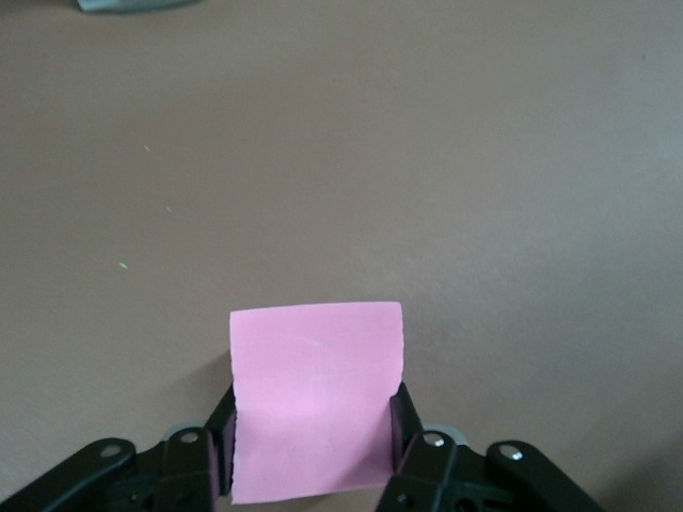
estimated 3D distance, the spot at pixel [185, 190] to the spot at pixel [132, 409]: 0.112 m.
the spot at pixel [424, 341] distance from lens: 0.214 m.
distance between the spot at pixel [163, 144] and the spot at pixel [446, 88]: 0.184 m.
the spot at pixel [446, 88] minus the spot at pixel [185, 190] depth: 0.054 m.
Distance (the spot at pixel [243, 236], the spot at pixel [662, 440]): 0.244 m.
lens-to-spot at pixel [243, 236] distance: 0.220 m.
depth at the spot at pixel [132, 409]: 0.184 m.
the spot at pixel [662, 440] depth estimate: 0.215 m.
